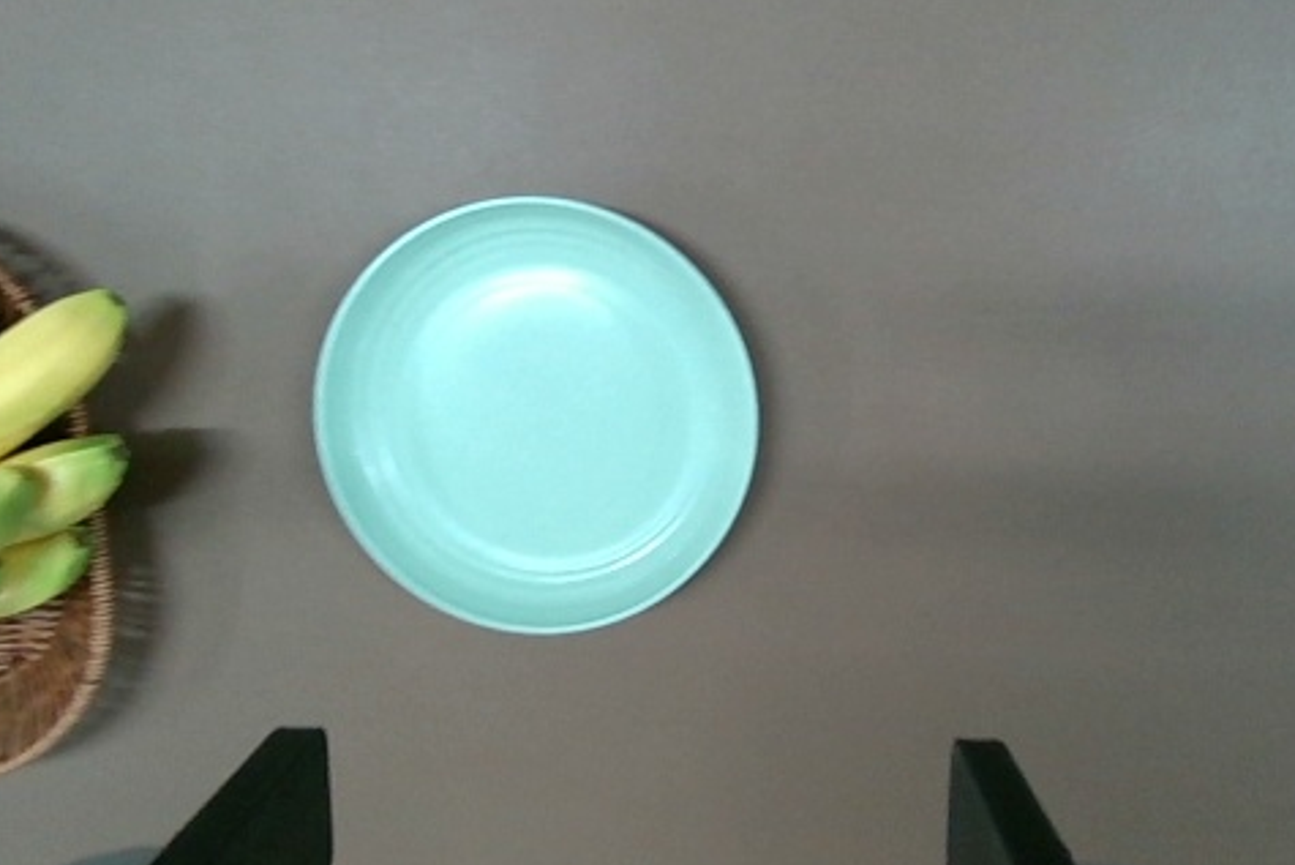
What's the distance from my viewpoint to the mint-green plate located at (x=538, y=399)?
49.2 cm
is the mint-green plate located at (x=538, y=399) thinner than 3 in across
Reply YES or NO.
NO
